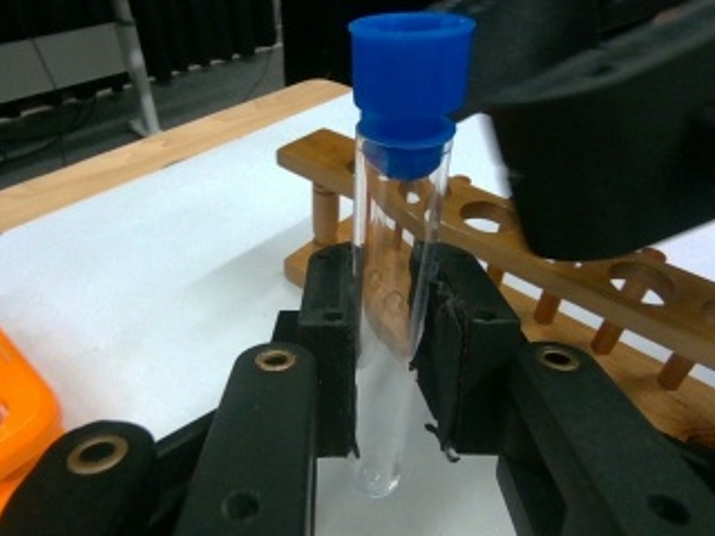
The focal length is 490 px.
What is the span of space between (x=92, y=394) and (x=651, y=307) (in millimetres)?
236

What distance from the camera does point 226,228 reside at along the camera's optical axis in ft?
1.076

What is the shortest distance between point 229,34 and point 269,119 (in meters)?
2.084

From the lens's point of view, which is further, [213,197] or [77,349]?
[213,197]

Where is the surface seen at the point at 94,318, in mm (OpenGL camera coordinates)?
(-144, -28, -261)

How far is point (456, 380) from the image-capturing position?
0.248 feet

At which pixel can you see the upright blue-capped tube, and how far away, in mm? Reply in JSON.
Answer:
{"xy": [401, 257], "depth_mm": 72}

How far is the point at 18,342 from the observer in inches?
9.69

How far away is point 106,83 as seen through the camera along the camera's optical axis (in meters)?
1.993

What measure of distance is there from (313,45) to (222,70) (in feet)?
3.527

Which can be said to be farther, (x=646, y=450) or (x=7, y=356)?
(x=7, y=356)

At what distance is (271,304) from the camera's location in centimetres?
27.5

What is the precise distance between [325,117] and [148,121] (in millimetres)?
1435

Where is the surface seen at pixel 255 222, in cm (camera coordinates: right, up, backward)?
(-7.1, 3.2, -33.5)

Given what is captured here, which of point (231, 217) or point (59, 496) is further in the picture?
point (231, 217)

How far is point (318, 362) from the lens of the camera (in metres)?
0.077

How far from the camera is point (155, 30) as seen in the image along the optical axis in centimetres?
200.8

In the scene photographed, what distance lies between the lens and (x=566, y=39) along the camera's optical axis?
10.9 centimetres
